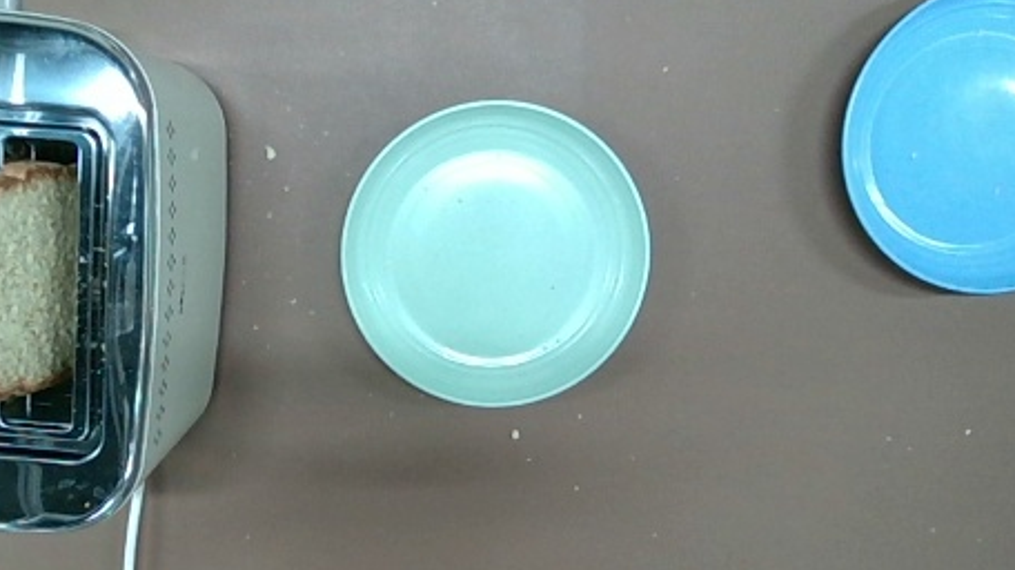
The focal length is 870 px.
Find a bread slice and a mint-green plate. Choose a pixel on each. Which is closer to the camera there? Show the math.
Bread slice: at (5, 295), depth ≈ 37.8 cm
Mint-green plate: at (495, 228), depth ≈ 57.1 cm
Comparison: 37.8 < 57.1
Answer: bread slice
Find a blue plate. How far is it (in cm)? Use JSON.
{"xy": [969, 134], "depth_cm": 55.4}
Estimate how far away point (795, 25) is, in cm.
55.5
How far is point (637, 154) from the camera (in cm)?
56.9
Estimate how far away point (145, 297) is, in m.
0.411
